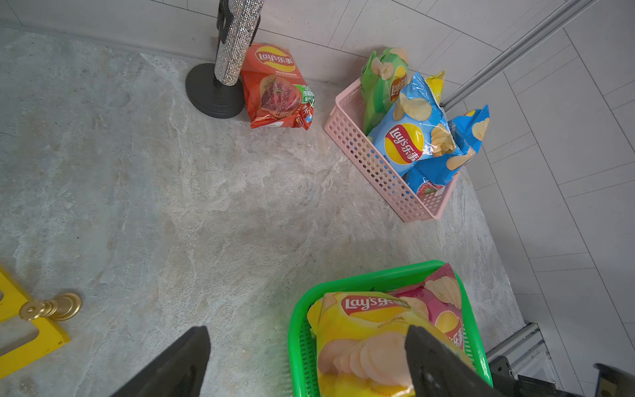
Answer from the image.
Along the camera's viewing axis, the spot at pixel (322, 305) is 28.4cm out.
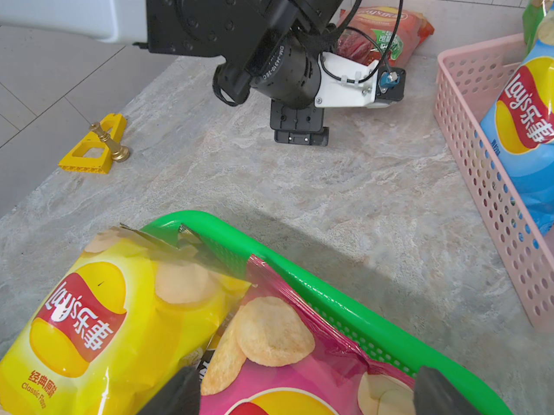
Along the camera's viewing axis, the spot at pixel (116, 413) is 18.2cm out.
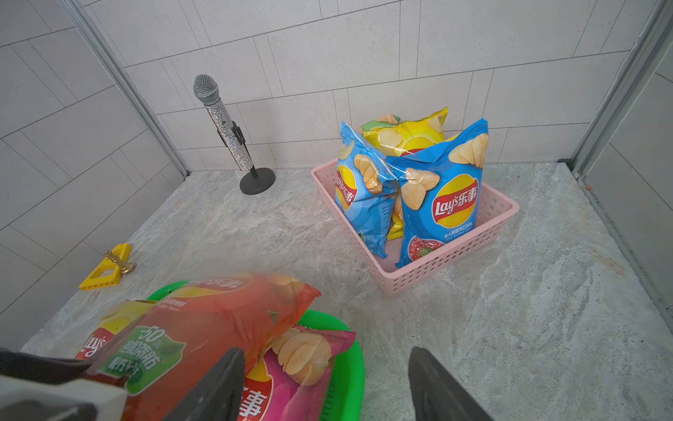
Along the camera's viewing axis, the spot at pixel (237, 40) is 56.9cm out.
